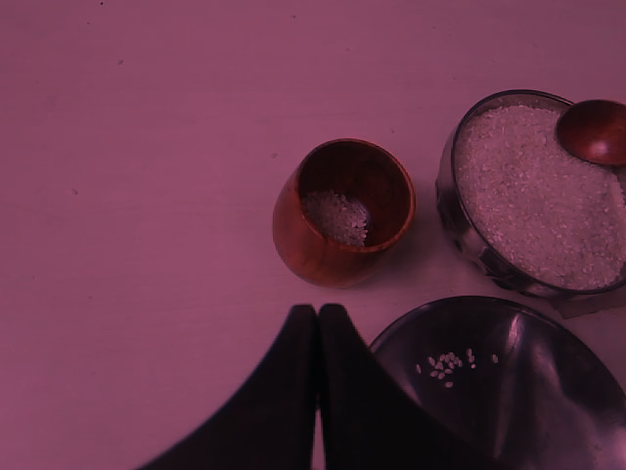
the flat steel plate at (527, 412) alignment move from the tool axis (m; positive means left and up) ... (-0.132, -0.150)
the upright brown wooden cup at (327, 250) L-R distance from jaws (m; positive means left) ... -0.006
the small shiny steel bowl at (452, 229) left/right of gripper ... right
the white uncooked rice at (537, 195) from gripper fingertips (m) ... 0.233
